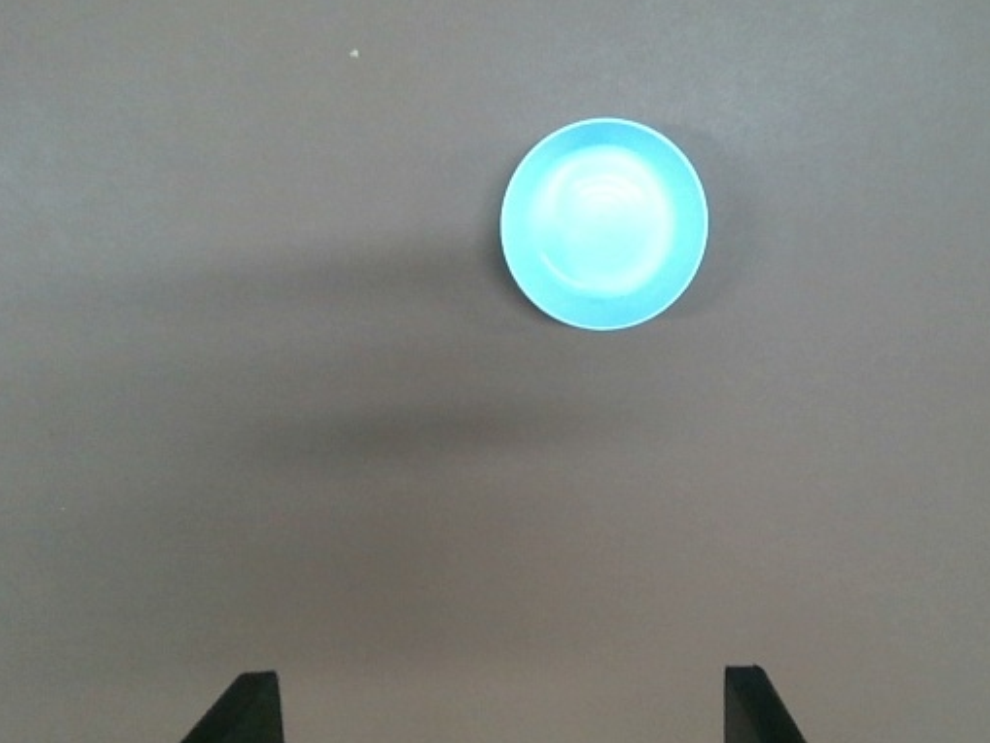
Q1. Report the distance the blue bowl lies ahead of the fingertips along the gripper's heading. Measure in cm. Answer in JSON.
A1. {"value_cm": 32.9}

